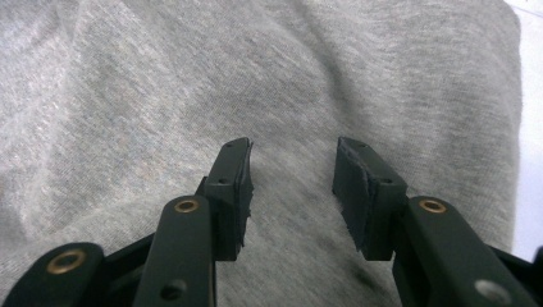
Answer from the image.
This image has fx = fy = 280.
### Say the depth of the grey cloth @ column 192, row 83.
0.119 m.

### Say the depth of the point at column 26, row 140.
0.125 m.

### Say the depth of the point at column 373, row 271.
0.092 m.

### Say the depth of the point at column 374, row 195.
0.074 m.

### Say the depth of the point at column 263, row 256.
0.096 m.

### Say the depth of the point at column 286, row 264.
0.096 m.

